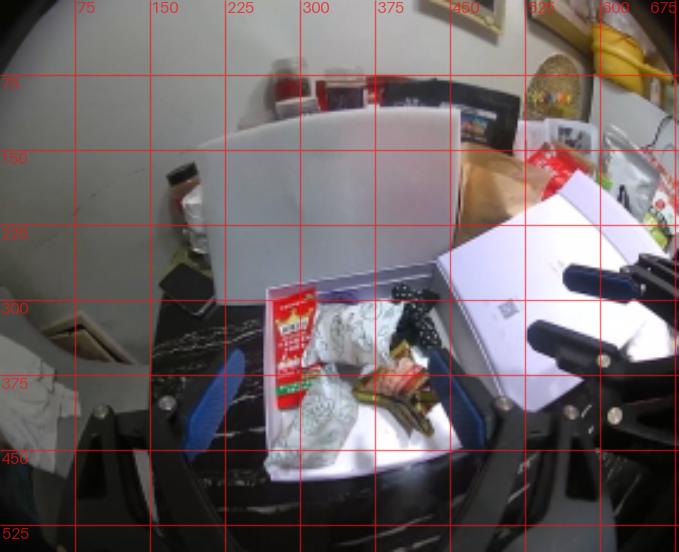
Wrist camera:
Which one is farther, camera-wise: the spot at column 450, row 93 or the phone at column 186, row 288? phone at column 186, row 288
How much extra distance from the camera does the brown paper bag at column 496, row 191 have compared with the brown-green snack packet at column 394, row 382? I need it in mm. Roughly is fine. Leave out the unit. 56
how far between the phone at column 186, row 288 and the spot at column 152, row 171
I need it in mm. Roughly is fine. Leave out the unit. 244
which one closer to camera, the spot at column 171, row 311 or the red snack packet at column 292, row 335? red snack packet at column 292, row 335
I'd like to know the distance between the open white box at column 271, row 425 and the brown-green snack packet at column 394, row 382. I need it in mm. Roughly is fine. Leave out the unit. 125
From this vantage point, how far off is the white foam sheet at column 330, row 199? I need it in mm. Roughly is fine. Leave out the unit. 305
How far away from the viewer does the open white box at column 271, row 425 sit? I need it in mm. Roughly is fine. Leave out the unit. 211
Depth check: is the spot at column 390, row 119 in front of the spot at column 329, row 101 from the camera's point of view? Yes
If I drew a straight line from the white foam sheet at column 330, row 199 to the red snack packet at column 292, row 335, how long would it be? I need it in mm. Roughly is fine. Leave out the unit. 165
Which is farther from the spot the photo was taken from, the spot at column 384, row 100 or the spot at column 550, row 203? spot at column 384, row 100
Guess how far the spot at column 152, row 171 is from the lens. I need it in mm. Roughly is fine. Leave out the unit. 385
